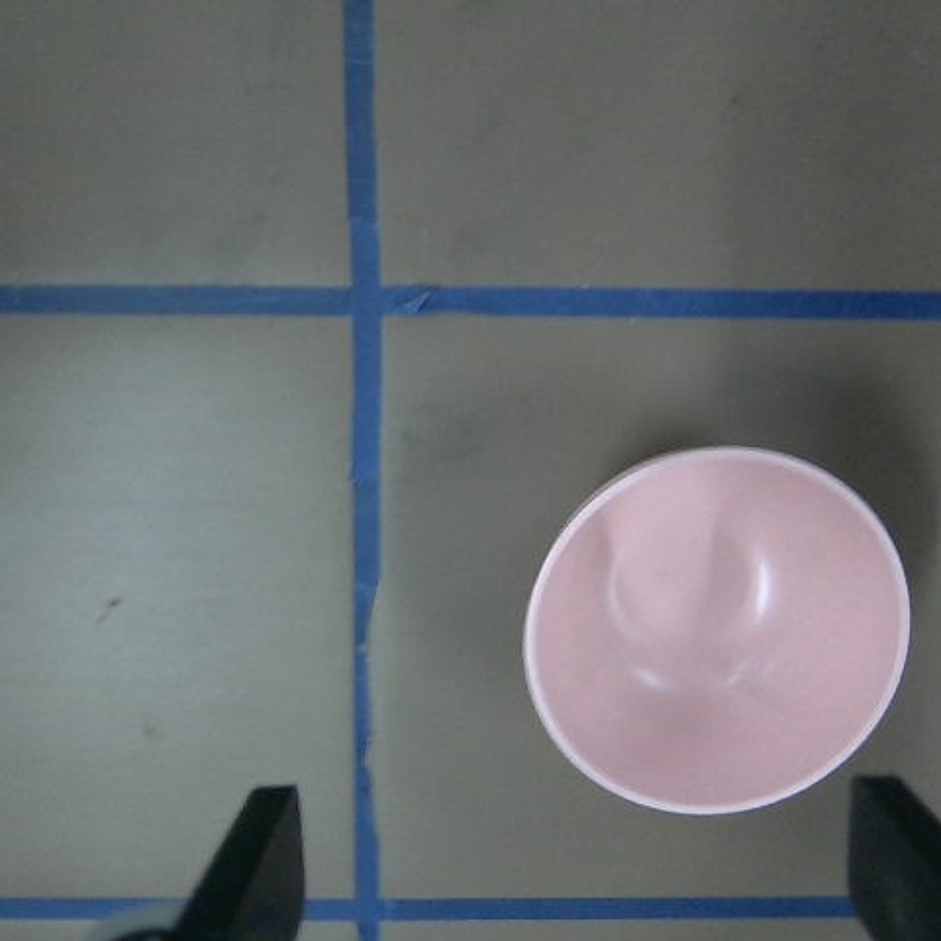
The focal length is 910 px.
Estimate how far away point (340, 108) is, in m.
0.29
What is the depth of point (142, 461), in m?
0.32
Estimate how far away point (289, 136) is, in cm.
29.6
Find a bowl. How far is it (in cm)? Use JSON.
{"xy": [718, 622], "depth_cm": 32.8}
